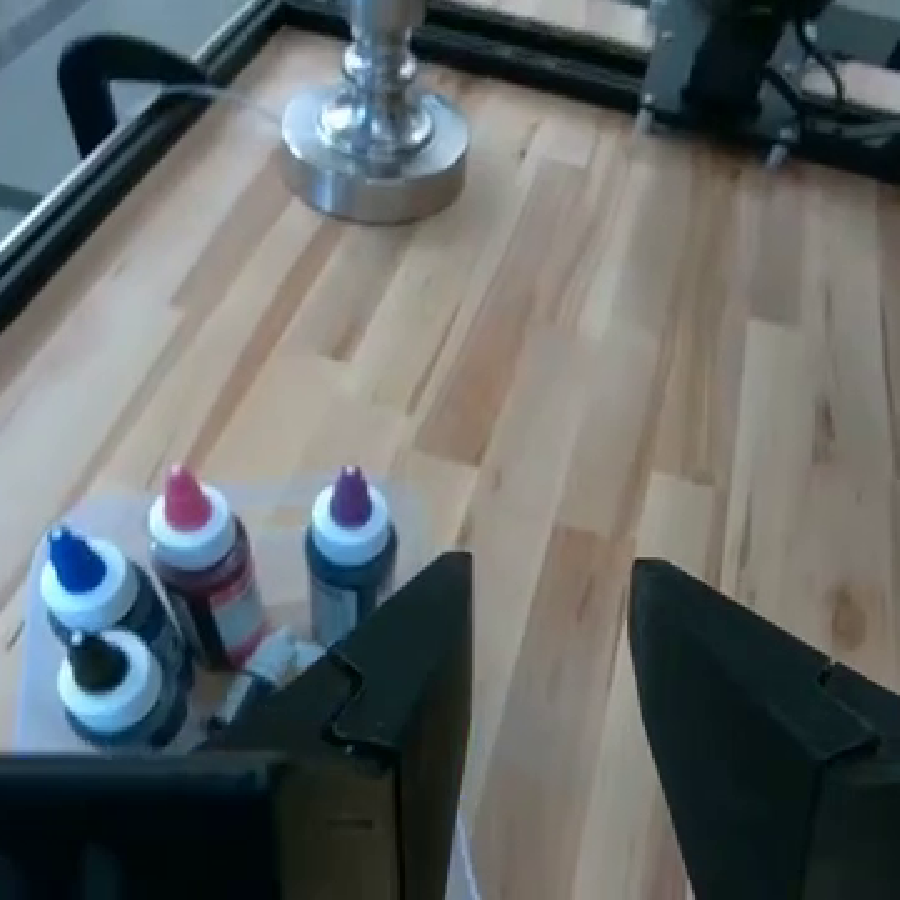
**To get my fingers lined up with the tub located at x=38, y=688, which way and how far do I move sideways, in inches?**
8.0 in to the left, approximately.

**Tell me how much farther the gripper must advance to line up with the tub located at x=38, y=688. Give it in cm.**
Approx. 18.8 cm.

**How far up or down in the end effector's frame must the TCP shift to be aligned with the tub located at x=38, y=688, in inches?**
You'd move 6.0 in down.

